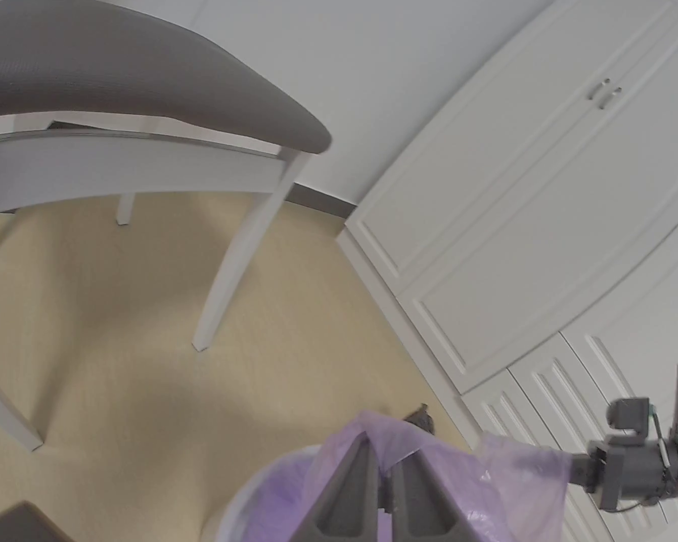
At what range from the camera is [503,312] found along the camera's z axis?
0.647m

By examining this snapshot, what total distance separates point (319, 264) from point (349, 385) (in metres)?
0.456

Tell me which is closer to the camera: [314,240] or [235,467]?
[235,467]

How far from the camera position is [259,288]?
685 millimetres

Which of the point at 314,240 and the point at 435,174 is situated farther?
the point at 314,240

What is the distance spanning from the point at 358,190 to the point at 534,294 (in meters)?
0.939

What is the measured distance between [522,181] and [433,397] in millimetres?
736

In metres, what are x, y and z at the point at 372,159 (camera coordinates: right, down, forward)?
(0.143, -0.516, 1.161)

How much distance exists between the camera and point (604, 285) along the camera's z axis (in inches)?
18.02

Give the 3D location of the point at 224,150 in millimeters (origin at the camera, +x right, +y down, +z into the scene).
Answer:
(-98, -102, 207)

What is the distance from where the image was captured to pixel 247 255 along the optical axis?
358 mm

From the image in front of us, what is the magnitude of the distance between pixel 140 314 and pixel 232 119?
45.1 centimetres

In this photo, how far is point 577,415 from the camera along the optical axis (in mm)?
456

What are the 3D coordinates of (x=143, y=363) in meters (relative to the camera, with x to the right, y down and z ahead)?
(-0.340, 0.148, 0.382)

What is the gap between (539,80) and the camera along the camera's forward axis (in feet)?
1.903

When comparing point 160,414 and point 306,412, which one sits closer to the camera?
point 160,414

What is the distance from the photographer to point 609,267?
0.452 m

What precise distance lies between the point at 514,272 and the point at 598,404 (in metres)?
0.445

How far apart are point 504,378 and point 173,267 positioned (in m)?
0.911

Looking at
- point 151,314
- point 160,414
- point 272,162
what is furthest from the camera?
point 151,314

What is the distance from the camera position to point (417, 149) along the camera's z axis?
88.2 cm

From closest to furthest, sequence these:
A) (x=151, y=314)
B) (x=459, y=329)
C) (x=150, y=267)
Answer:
(x=151, y=314)
(x=150, y=267)
(x=459, y=329)

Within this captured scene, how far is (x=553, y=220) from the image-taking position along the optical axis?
566 mm
